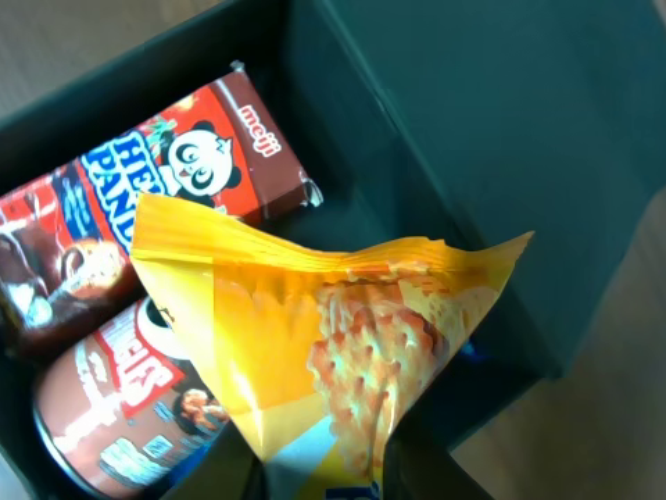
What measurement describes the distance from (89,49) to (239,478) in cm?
24.5

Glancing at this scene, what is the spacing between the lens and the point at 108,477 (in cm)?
16.3

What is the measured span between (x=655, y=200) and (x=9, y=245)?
380 millimetres

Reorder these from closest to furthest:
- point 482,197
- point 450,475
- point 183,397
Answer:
point 450,475 < point 183,397 < point 482,197

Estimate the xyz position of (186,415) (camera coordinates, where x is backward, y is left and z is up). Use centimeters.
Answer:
(-16.8, 5.5, -6.3)

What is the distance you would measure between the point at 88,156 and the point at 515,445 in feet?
0.936

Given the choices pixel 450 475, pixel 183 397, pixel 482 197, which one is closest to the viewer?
pixel 450 475

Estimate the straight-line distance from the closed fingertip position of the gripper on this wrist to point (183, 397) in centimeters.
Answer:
9.2

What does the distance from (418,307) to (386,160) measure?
13.1cm

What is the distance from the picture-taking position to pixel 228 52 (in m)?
0.192

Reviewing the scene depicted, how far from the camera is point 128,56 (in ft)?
0.517

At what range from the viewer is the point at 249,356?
7.1 centimetres

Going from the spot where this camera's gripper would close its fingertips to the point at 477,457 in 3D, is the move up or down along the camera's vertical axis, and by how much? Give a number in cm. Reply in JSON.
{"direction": "down", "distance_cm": 9.2}

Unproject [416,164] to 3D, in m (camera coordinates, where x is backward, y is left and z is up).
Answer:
(-0.185, -0.034, 0.035)

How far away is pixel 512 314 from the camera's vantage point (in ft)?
0.634

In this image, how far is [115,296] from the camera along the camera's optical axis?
180 millimetres

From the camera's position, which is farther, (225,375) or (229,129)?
(229,129)

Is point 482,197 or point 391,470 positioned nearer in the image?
point 391,470

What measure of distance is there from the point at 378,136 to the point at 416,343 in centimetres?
13.5

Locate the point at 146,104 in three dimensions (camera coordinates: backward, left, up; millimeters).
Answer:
(-189, 80, 62)

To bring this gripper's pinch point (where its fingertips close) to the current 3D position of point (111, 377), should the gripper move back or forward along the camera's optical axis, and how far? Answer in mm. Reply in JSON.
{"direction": "forward", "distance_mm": 70}

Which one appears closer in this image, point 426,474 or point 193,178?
point 426,474

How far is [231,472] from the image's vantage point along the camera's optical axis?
0.199 ft

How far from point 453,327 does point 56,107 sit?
0.157 m

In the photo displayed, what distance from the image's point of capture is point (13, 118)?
5.82 inches

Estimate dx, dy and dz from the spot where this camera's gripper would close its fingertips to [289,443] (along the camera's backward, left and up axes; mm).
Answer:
(27, 3, 5)

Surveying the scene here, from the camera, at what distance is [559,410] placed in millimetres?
291
